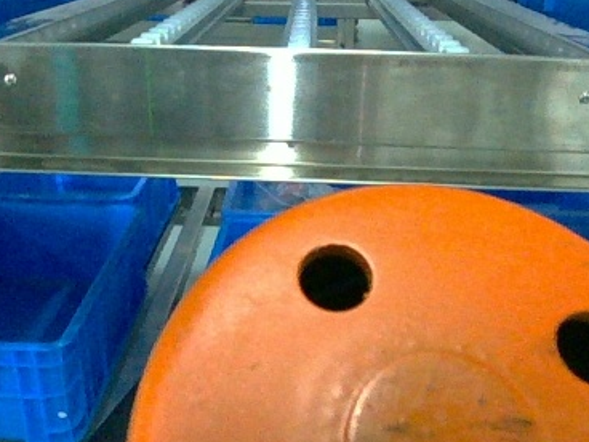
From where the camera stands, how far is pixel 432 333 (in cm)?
7.7

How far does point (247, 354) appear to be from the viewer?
0.252ft

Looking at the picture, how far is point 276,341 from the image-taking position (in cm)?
7.7

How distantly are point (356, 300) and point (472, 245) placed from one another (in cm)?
1.6

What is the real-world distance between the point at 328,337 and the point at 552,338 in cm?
2.6

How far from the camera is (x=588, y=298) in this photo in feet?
0.26

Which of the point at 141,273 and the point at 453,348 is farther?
the point at 141,273

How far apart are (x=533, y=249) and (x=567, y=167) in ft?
1.44

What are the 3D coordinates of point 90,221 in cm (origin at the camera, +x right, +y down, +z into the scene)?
(-36.8, 0.1, 114.8)

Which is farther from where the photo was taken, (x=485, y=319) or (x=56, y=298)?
(x=56, y=298)

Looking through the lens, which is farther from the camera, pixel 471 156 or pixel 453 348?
pixel 471 156

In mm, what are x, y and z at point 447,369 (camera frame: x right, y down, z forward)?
(17, 17, 75)

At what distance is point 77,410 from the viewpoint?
2.692 feet

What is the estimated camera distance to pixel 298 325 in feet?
0.26

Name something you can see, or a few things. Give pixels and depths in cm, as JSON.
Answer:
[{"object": "orange cap", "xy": [453, 381], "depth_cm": 7.4}]

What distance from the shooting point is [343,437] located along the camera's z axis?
7.2 centimetres

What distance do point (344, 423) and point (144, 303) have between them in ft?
3.68

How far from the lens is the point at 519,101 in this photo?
45.6 centimetres
